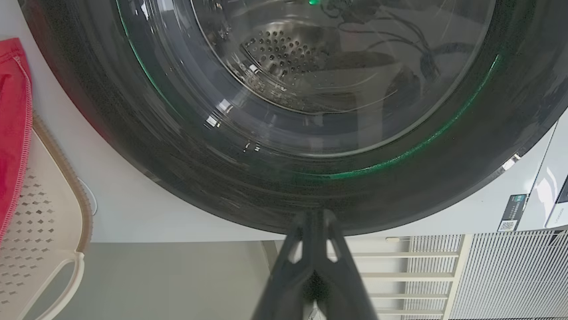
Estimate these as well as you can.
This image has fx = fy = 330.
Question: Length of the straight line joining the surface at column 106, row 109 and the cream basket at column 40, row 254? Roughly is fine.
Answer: The distance separating the surface at column 106, row 109 and the cream basket at column 40, row 254 is roughly 0.22 m.

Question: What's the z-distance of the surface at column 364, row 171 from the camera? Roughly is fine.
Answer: The surface at column 364, row 171 sits 0.35 m from the camera.

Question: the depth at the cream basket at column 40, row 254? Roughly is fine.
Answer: As far as I can tell, the cream basket at column 40, row 254 is 0.42 m from the camera.

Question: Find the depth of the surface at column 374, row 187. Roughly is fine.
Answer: The distance between the lens and the surface at column 374, row 187 is 0.35 m.

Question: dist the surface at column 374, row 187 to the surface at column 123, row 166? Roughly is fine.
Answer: The Euclidean distance from the surface at column 374, row 187 to the surface at column 123, row 166 measures 0.32 m.

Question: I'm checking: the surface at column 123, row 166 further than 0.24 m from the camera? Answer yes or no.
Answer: yes

